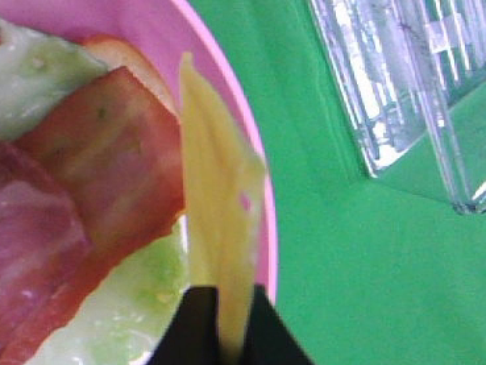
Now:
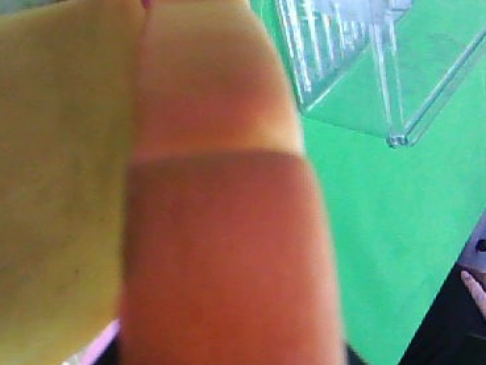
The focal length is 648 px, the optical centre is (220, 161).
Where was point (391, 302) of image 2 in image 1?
out of view
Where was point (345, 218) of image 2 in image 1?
[437, 288]
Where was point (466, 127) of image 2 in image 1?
out of view
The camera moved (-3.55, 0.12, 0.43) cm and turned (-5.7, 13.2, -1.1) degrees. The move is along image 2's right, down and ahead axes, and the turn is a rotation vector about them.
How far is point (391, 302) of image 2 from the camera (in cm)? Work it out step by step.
Same point in image 1: out of view, so can't triangulate
Depth ≈ 40.4 cm
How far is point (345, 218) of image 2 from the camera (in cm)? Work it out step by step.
Same point in image 1: (437, 288)
Lens distortion: small
With the camera's turn undone = (437, 288) rotated by (5.7, -13.2, 1.1) degrees = (277, 220)
Shift in x = 277 − 345 = -68 px
Pixels from centre = 277 − 220 = 57 px
Depth = (focal length × move right − pixels from centre × move ahead) / shift = (648 × (-3.55) − 57 × 0.43) / (-68) = (-2300.4 − 24.51) / (-68) = -2324.91 / (-68) = 34.2 cm
